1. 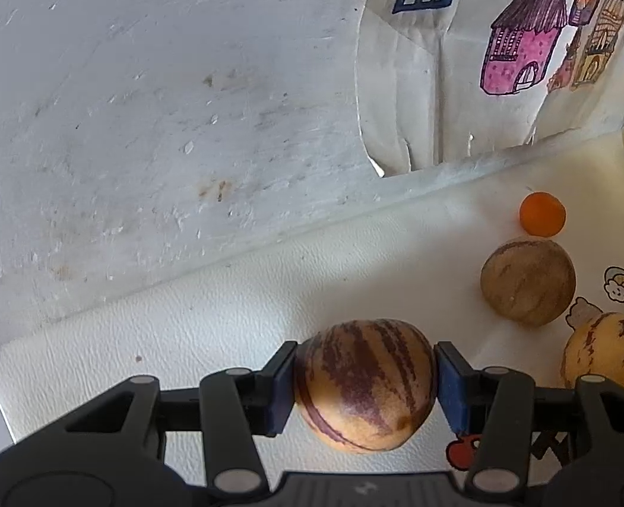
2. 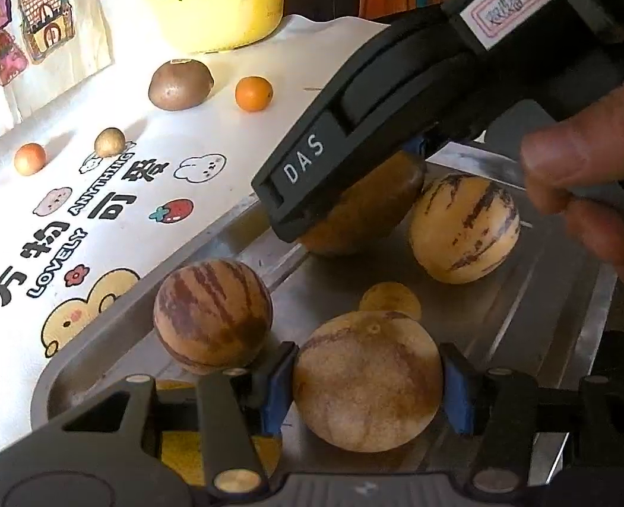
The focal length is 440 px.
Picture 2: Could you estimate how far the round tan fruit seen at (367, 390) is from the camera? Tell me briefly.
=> Roughly 12.0 centimetres.
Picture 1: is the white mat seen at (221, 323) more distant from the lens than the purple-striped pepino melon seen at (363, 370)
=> Yep.
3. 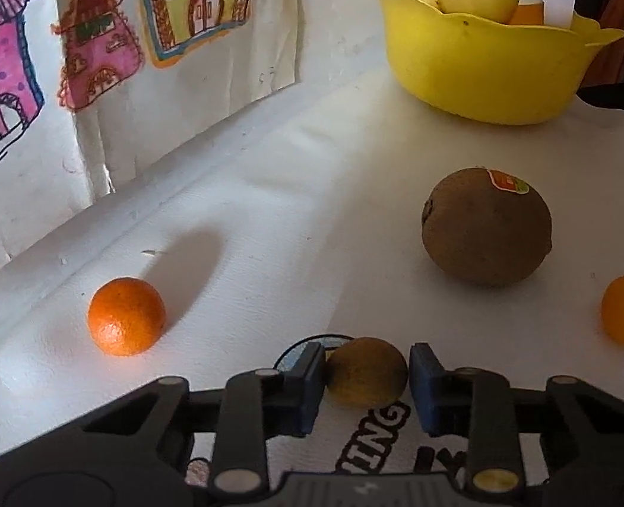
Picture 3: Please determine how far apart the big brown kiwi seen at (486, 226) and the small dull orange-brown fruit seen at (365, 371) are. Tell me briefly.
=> ~8.3 centimetres
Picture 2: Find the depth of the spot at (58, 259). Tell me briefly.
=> That's 26.5 centimetres.
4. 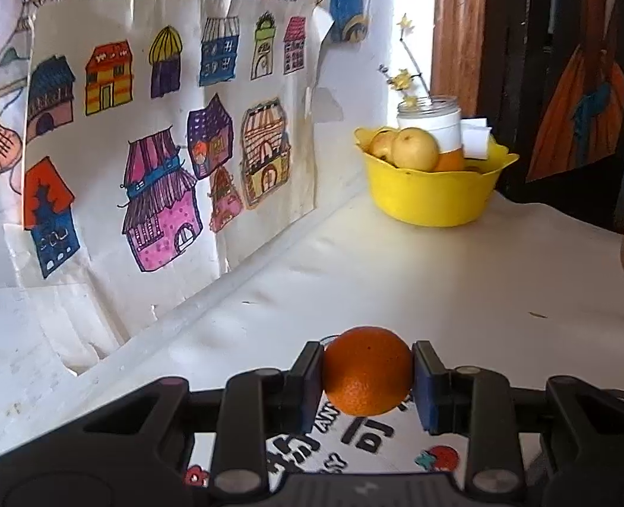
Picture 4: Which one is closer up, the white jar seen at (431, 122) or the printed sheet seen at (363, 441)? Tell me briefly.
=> It's the printed sheet.
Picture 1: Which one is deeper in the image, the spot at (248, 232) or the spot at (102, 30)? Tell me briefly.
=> Probably the spot at (248, 232).
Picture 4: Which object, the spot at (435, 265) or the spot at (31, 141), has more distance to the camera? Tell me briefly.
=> The spot at (435, 265).
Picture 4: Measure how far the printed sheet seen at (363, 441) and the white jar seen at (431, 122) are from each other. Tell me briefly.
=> approx 37.2 centimetres
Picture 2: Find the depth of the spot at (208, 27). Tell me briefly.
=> Approximately 49.1 centimetres.
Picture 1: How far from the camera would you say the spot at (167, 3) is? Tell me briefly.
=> It's about 11.5 centimetres away.
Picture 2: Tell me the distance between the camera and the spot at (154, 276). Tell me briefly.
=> 22.3 centimetres from the camera.
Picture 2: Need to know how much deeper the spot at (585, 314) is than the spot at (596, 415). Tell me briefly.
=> The spot at (585, 314) is farther by 9.9 centimetres.
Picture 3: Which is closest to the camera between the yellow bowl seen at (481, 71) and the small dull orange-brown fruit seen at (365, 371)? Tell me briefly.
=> The small dull orange-brown fruit.
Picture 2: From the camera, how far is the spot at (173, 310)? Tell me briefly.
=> About 16.4 centimetres.
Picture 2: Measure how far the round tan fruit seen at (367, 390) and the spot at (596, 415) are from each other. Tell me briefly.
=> Close to 6.5 centimetres.
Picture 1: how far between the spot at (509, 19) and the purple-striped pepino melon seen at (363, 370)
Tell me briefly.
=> Around 20.6 centimetres.
